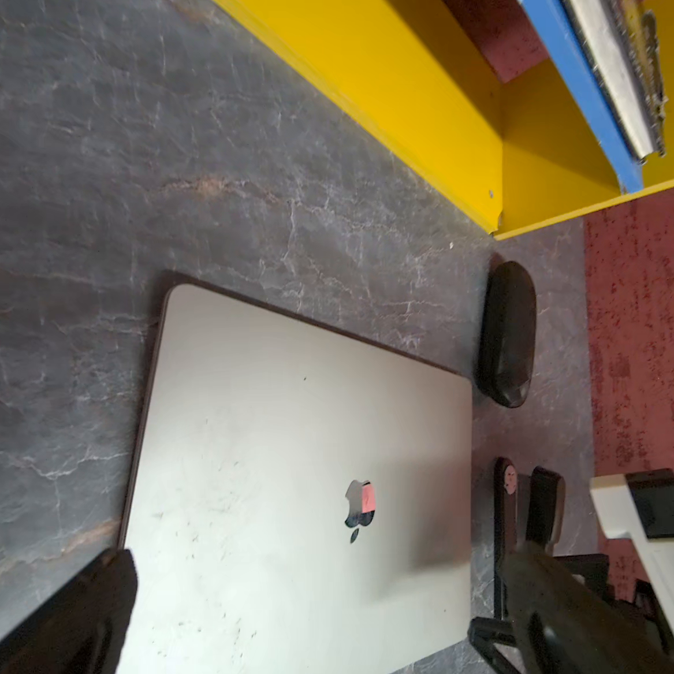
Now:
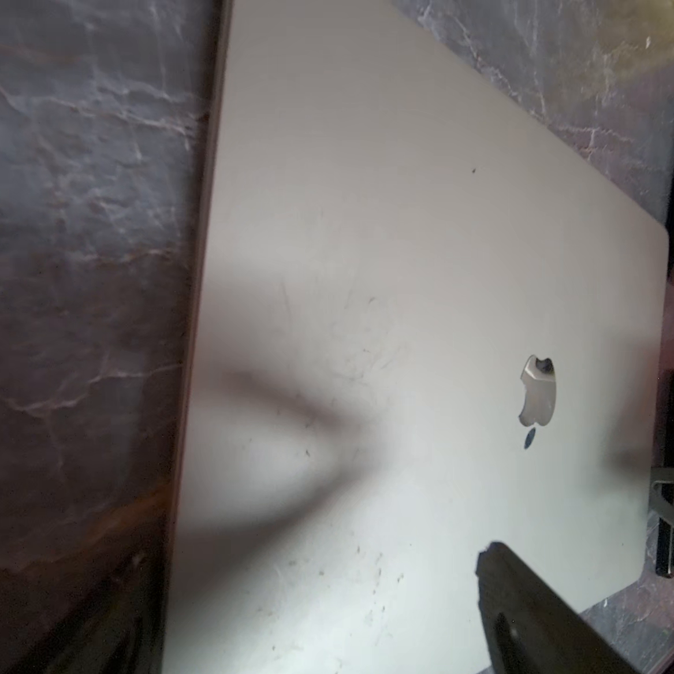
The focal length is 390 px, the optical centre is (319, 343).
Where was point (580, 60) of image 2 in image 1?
[396, 264]
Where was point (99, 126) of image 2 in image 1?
[99, 335]
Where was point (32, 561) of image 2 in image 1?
[36, 558]
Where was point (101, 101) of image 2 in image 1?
[101, 324]
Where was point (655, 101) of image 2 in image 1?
[461, 279]
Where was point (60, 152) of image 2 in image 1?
[79, 349]
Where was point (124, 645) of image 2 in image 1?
on the gripper
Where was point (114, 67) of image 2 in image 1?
[109, 308]
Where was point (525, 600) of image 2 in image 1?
on the gripper
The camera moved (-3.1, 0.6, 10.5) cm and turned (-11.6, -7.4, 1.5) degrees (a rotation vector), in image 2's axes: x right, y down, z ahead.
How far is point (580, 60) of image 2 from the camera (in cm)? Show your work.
Same point in image 1: (396, 264)
Lens distortion: small, but non-square pixels can throw off triangulation
Depth by eye ≈ 20.8 cm
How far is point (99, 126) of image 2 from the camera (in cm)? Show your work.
Same point in image 1: (99, 335)
Lens distortion: small, but non-square pixels can throw off triangulation
Depth by eye ≈ 8.8 cm
